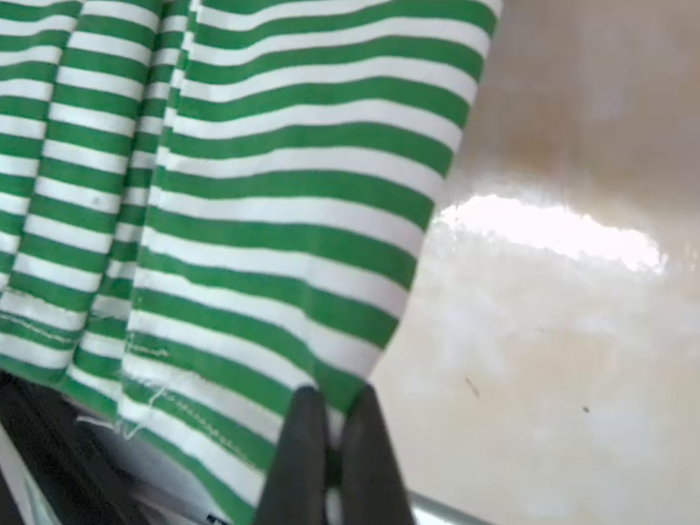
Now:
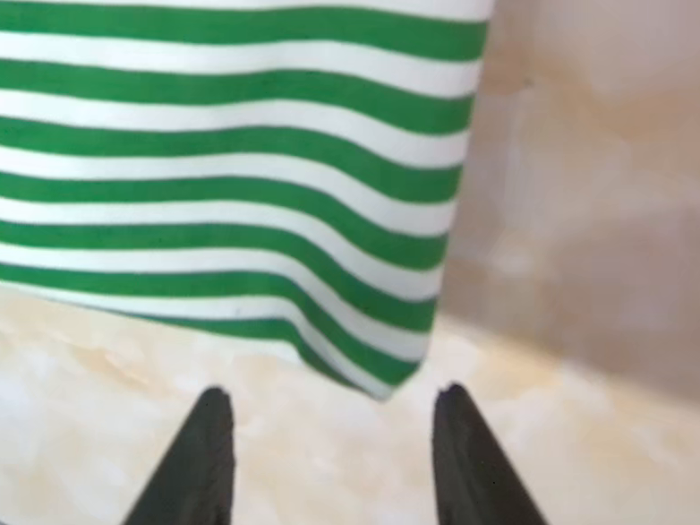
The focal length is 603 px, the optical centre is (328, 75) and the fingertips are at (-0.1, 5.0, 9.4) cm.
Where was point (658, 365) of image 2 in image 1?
[623, 147]
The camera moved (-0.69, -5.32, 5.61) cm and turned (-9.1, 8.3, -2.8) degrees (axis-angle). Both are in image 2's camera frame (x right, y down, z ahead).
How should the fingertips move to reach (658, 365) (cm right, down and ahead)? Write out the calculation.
Match in image 1: (623, 147)
Lens distortion: small
Corrected for the turn = (623, 147) rotated by (9.1, -8.3, 2.8) degrees = (518, 61)
Parallax in y = 61 - 365 = -304 px
Pixels from centre = 61 - 75 = -14 px
Depth = (focal length * move down - pixels from centre * move ahead) / parallax = (603 * (-5.32) - (-14) * 5.61) / (-304) = (-3207.96 - (-78.54)) / (-304) = -3129.42 / (-304) = 10.3 cm
Right of the camera: about 5.7 cm
Down from the camera: about 4.6 cm
From the fingertips = (right, down, depth) - fingertips = (5.7, 4.6, 10.3) - (-0.1, 5.0, 9.4) = (5.8, -0.4, 0.9) cm
Between the fingers? no
